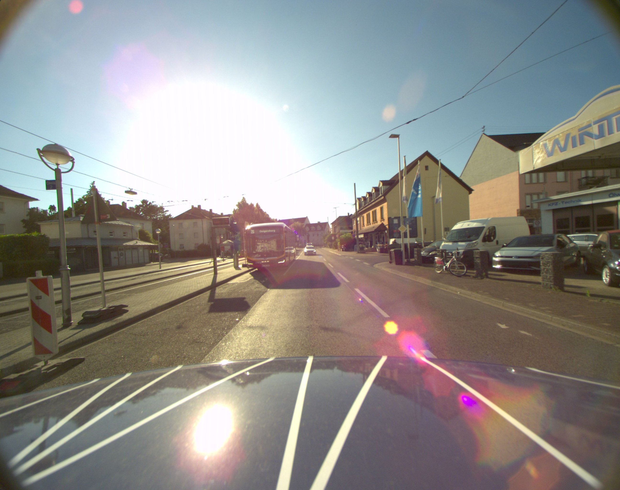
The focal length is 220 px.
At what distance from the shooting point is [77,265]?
2217 centimetres

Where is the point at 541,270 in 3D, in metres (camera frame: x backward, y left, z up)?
(-5.91, -6.26, -0.62)

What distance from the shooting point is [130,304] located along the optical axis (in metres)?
6.90

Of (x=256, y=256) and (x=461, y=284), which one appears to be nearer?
(x=461, y=284)

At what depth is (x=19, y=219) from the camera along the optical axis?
30472 millimetres

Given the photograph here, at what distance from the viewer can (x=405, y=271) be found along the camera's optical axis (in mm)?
11724

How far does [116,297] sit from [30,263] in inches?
707

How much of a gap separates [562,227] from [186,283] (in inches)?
1042

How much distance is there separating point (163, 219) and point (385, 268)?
3482 inches

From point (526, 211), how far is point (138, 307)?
41.3m

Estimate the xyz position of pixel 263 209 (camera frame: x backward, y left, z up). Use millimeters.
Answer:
(-67227, 14814, 11560)

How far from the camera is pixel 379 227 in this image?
1176 inches

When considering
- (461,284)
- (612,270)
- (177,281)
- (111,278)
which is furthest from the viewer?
(111,278)

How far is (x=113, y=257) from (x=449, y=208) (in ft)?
139

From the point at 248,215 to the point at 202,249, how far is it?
13.3m

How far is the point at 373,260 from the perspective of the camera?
2070cm

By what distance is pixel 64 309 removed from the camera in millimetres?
7278

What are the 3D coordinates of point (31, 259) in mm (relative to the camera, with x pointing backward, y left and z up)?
(-18747, 24080, -1065)

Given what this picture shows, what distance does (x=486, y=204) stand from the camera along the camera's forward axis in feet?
113

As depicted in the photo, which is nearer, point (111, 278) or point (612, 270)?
point (612, 270)

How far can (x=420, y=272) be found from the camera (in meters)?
11.1

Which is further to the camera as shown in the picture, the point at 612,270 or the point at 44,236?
the point at 44,236

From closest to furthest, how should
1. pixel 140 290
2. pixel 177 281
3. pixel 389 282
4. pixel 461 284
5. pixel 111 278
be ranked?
pixel 461 284 < pixel 389 282 < pixel 140 290 < pixel 177 281 < pixel 111 278
